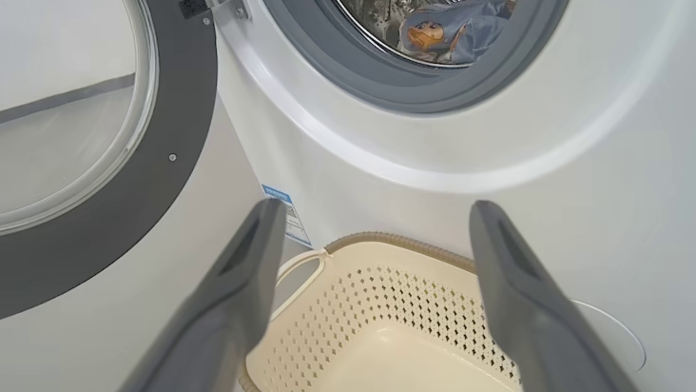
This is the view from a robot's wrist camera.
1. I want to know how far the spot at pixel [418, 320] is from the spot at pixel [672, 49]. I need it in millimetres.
That's roughly 431 millimetres.
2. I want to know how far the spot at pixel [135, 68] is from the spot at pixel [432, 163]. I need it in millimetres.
That's roughly 321 millimetres.
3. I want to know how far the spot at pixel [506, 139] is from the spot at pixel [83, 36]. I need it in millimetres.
That's roughly 410 millimetres.
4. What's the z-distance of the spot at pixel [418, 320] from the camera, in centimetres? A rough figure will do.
Depth: 60 centimetres.
